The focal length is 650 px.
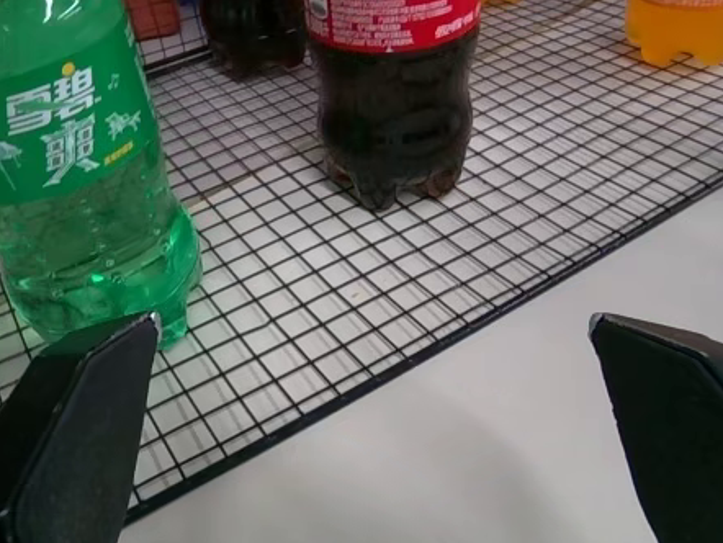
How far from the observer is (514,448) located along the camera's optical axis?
178 mm

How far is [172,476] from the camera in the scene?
17.5cm

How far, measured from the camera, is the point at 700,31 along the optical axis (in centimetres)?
32.3

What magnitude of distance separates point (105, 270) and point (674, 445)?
0.149m

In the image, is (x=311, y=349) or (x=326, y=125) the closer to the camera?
(x=311, y=349)

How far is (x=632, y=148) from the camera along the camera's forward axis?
0.941 ft

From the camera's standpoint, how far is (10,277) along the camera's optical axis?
176 millimetres

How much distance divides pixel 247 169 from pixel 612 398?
224mm

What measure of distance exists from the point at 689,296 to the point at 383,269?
4.01 inches

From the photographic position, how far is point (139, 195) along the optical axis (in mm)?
177

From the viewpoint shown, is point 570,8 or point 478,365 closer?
point 478,365

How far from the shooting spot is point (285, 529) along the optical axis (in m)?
0.163

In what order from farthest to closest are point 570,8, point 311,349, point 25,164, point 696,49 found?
point 570,8 → point 696,49 → point 311,349 → point 25,164

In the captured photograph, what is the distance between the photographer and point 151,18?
0.395m

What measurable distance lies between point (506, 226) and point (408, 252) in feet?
0.132

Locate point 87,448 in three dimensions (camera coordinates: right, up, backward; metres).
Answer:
(-0.031, -0.020, -0.071)

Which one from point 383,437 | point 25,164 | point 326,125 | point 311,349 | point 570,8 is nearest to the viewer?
point 25,164

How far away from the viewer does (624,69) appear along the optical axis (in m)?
0.345

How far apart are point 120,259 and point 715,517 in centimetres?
15.6

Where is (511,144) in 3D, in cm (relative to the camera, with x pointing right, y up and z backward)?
(6.7, 5.7, -29.7)

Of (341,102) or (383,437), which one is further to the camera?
(341,102)

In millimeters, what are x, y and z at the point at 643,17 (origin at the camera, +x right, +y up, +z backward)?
(138, 125, -329)
